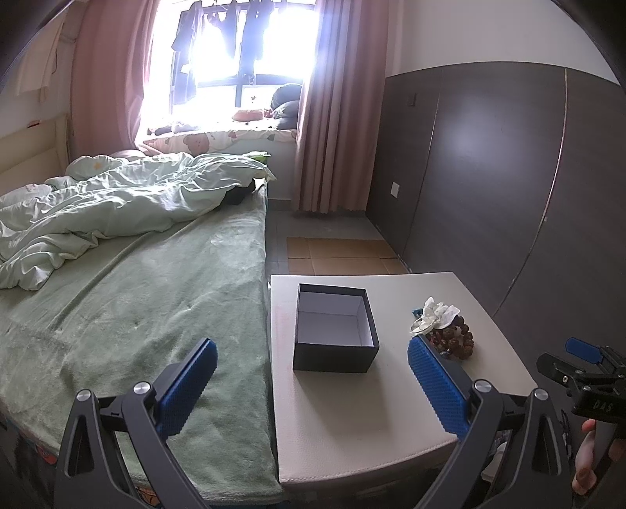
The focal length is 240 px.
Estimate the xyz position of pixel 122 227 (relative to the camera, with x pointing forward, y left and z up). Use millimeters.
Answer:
(526, 547, 117)

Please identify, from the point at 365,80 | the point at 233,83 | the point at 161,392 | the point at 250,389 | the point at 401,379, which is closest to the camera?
the point at 161,392

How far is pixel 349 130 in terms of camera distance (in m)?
1.49

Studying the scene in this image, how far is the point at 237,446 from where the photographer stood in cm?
20.6

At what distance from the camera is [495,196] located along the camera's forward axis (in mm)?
686

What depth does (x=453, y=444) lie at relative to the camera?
21.3cm

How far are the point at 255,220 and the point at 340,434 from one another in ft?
2.03

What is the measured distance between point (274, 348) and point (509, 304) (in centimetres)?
81.1

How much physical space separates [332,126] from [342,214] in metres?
0.75

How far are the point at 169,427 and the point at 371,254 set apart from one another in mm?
1483

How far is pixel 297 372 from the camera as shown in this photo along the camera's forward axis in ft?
0.98

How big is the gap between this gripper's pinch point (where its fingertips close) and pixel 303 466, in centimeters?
19.0

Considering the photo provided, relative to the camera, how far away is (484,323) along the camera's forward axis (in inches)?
15.46

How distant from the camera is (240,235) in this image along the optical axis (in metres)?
0.61

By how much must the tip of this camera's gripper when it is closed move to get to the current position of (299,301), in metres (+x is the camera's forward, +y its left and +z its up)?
(0.248, 0.020, -0.018)

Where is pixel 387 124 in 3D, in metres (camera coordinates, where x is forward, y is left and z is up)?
(1.448, -0.533, 1.026)

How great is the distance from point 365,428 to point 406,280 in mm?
344

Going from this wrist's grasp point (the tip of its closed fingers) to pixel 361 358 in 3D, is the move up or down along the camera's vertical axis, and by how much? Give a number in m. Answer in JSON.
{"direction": "down", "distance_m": 0.080}

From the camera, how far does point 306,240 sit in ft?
5.09

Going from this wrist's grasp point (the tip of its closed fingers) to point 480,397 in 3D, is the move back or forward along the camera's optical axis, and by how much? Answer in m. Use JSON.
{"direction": "back", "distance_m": 0.074}

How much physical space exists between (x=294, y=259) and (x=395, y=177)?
0.85 meters

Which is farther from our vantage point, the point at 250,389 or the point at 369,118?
the point at 369,118

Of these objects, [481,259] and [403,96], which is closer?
[481,259]

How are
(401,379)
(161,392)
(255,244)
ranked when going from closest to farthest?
(161,392) → (401,379) → (255,244)

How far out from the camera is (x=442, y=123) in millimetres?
909

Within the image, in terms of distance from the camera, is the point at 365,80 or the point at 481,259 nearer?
the point at 481,259

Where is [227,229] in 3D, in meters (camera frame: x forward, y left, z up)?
(0.629, 0.235, 0.105)
